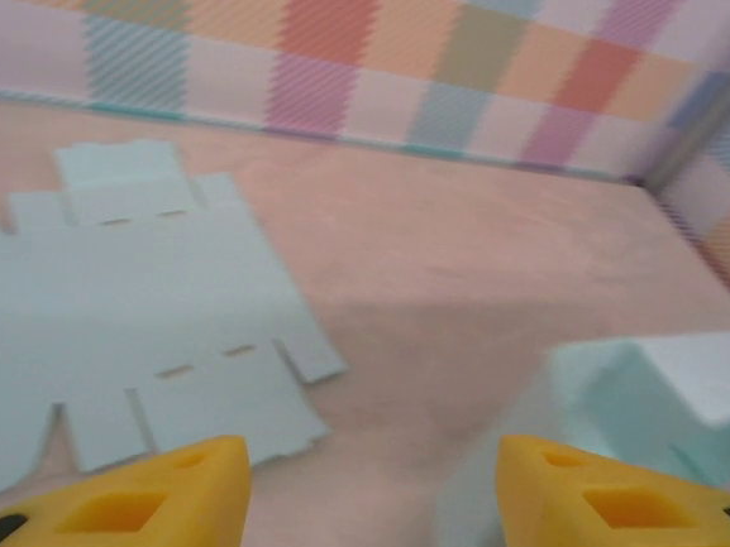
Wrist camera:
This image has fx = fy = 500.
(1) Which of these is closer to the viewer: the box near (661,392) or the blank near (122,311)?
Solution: The box.
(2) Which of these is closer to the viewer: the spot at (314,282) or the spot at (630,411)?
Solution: The spot at (630,411).
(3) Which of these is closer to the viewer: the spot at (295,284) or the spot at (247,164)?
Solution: The spot at (295,284).
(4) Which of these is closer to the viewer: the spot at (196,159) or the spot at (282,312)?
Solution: The spot at (282,312).
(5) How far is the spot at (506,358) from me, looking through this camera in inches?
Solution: 16.9 inches.
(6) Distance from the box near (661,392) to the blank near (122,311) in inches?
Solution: 12.8 inches.
